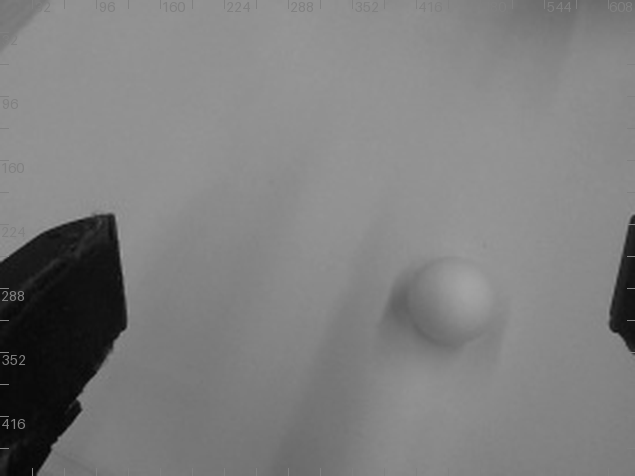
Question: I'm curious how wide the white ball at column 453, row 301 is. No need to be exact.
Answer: 4 cm wide.

